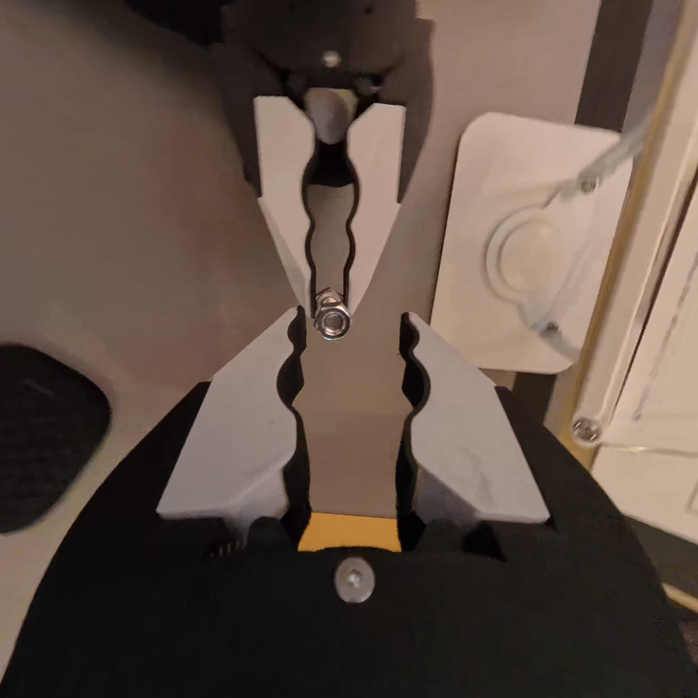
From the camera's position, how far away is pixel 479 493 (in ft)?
0.215

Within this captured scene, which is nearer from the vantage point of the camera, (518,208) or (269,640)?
(269,640)

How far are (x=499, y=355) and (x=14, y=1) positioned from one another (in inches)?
19.11

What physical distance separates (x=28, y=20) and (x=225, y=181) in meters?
0.169

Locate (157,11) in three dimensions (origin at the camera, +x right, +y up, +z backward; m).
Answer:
(-0.127, 0.224, -0.224)

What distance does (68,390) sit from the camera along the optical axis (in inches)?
11.93

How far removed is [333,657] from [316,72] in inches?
7.41

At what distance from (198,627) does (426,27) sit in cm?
20.7

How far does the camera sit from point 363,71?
0.144 m

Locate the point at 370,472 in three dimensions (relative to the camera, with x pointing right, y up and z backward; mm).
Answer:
(25, -135, -371)

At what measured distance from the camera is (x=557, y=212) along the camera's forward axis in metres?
0.312

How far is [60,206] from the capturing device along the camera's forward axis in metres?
0.282

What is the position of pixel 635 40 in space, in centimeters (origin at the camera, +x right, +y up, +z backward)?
(24.9, 26.7, -28.7)

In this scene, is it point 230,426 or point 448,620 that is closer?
point 448,620

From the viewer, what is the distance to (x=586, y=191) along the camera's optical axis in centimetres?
29.2

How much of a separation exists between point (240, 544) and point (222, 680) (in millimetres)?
27

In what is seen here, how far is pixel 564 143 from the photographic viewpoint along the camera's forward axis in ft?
0.985

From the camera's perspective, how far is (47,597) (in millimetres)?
52

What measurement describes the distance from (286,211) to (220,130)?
179 millimetres

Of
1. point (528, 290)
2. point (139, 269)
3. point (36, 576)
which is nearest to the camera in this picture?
point (139, 269)

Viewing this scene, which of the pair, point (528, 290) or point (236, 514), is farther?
point (528, 290)

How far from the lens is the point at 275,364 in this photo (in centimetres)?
10.0

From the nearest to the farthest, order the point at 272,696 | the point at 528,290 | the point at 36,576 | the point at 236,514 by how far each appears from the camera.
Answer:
the point at 272,696 < the point at 236,514 < the point at 528,290 < the point at 36,576
